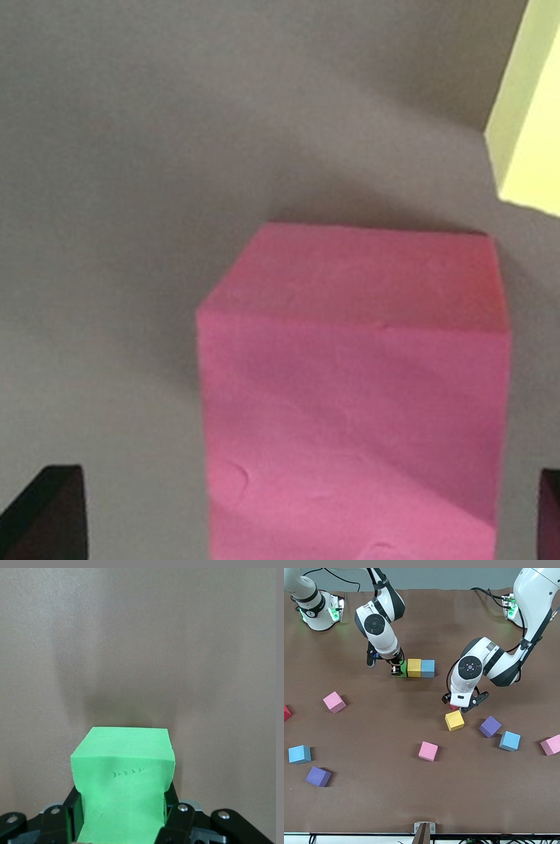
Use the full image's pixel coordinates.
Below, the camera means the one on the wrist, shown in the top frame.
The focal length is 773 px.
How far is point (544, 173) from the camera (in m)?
0.13
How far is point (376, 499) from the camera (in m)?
0.15
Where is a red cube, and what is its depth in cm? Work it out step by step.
Location: (354, 401)
Endpoints: (202, 396), (505, 416)
Size in pixels = √((505 - 202)² + (416 - 396)²) = 304 px
Physical size ≈ 5.8 cm
Depth = focal length × physical size / size in pixels = 773 × 5.8 / 304 = 14.7 cm
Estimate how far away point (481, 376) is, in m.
0.14
